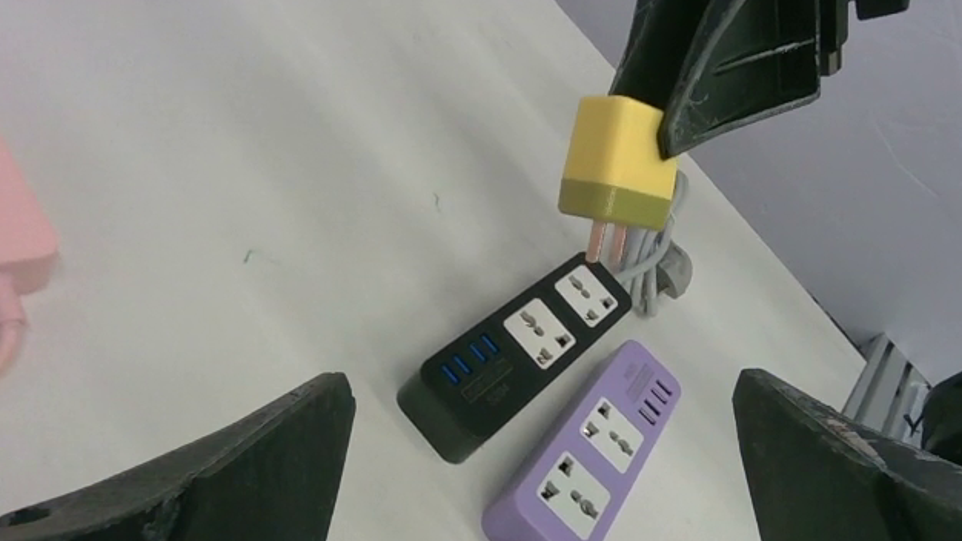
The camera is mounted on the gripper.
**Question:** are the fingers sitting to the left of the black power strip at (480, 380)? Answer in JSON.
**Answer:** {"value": false}

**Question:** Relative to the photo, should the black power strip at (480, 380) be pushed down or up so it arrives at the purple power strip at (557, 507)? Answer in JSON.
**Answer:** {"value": "down"}

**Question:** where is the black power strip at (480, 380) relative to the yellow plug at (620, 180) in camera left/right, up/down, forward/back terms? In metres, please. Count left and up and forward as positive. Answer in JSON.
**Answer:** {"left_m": 0.060, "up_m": -0.082, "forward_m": 0.090}

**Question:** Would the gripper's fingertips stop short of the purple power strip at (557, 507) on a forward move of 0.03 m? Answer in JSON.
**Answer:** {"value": true}

